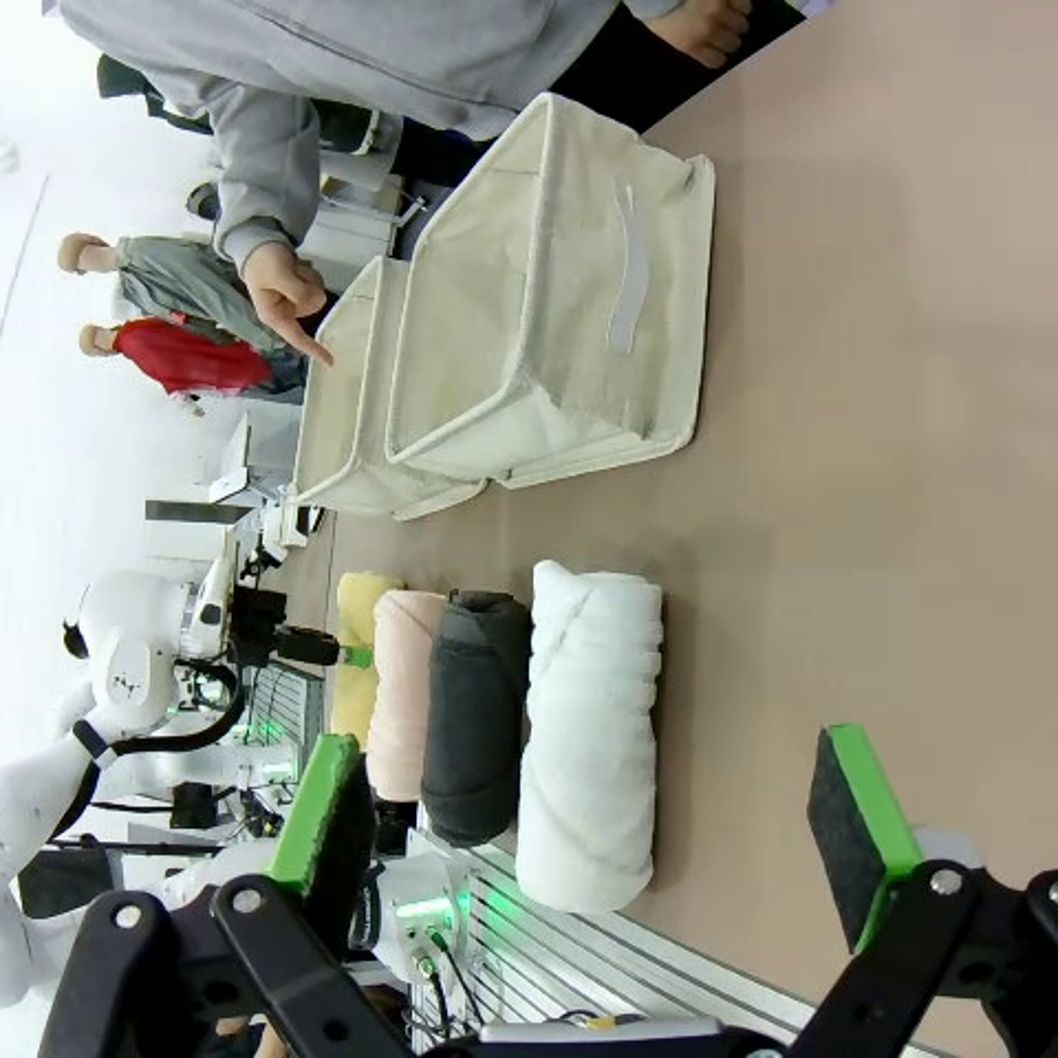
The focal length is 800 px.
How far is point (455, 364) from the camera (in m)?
0.703
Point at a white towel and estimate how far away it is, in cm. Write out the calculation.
Position in the image: (591, 754)
Opposite edges: (581, 912), (599, 573)
Apparent size = sqrt((599 - 581)^2 + (912 - 573)^2) = 339 px
Real size: about 20.9 cm
Distance = focal length * real size / apparent size = 800 * 20.9 / 339 = 49.3 cm
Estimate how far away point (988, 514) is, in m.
0.325
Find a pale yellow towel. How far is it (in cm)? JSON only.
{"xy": [355, 600], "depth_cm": 93.7}
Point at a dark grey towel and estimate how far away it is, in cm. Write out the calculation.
Position in the image: (479, 671)
Opposite edges: (467, 846), (484, 593)
Apparent size = sqrt((484 - 467)^2 + (846 - 593)^2) = 254 px
Real size: about 21.0 cm
Distance = focal length * real size / apparent size = 800 * 21.0 / 254 = 66.1 cm
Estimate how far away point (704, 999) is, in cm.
62.5
